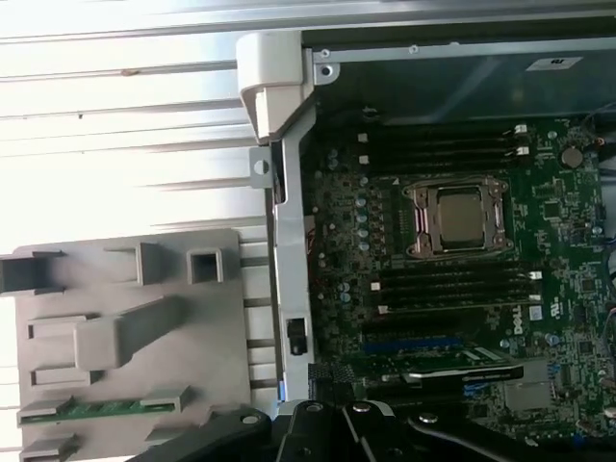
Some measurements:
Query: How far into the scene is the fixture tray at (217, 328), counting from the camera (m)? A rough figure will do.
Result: 0.36 m
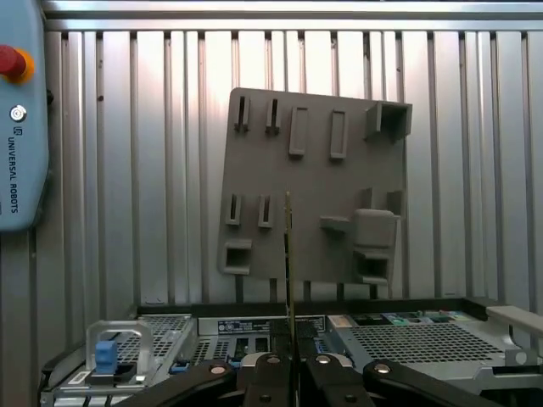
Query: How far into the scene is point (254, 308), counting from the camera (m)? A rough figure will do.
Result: 0.38 m
